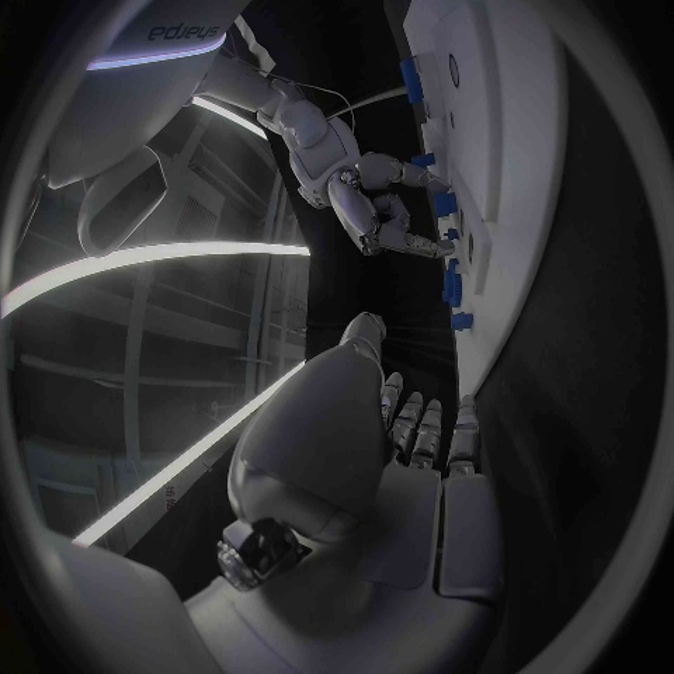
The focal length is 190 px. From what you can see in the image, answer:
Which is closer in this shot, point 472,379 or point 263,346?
point 472,379

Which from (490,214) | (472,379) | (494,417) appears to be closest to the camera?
(490,214)

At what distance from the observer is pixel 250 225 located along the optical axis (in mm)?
2737

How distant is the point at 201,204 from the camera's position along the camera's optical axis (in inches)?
76.52

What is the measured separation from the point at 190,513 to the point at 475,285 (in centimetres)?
106.5

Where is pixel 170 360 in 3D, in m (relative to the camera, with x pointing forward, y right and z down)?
(1.530, -1.746, 0.182)

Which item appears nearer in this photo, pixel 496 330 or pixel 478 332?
pixel 496 330

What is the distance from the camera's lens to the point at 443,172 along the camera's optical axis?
187mm

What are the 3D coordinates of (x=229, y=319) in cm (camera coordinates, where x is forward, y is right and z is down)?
(223.1, -141.4, -19.1)

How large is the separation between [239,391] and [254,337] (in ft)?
1.977

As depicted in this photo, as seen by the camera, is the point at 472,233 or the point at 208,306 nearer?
the point at 472,233

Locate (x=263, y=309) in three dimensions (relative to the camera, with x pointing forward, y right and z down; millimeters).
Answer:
(2491, -1043, -309)

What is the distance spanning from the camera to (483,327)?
0.420 ft

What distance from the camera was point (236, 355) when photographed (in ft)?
7.475

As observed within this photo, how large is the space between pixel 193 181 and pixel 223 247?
1.422 m

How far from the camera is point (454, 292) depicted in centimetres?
20.6

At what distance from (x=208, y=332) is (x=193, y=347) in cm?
22.9

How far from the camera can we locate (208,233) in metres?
2.102

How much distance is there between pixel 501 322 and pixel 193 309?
2.462 meters

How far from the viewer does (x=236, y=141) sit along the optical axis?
2.248 meters

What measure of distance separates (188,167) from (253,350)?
2201 millimetres

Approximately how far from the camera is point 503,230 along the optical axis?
7.6cm

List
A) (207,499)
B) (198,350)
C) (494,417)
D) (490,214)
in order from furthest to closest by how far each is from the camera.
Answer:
(198,350)
(207,499)
(494,417)
(490,214)
